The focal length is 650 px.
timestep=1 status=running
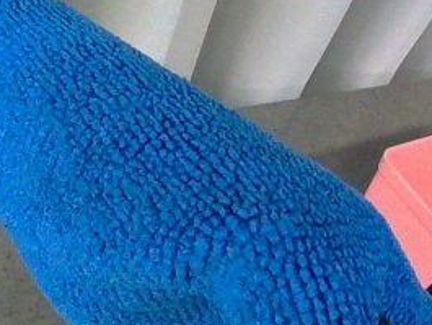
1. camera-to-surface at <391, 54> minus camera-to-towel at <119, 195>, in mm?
650
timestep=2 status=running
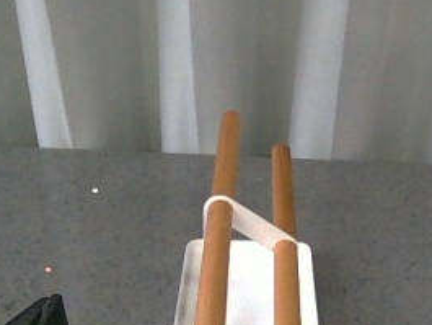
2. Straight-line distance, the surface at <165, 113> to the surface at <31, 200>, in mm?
174
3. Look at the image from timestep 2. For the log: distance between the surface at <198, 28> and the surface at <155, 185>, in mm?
164
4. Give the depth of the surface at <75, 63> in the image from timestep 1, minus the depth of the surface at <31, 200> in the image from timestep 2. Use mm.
-524
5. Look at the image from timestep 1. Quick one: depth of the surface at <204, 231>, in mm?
93
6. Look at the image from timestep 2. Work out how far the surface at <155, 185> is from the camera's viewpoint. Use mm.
676
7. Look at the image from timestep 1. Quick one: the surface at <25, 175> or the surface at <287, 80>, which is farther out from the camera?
surface at <287, 80>
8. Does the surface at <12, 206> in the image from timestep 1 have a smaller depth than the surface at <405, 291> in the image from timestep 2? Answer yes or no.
Yes.
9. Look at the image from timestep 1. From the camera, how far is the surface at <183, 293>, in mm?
96
